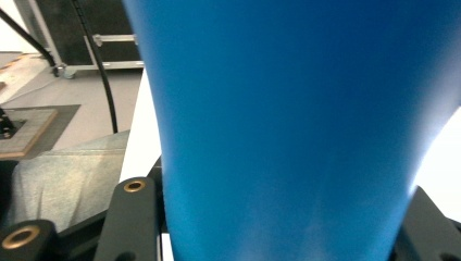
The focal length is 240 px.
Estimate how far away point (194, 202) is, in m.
0.063
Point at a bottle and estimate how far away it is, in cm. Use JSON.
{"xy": [294, 119], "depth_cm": 4.4}
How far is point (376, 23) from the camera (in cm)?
3.6
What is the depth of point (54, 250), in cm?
6.6
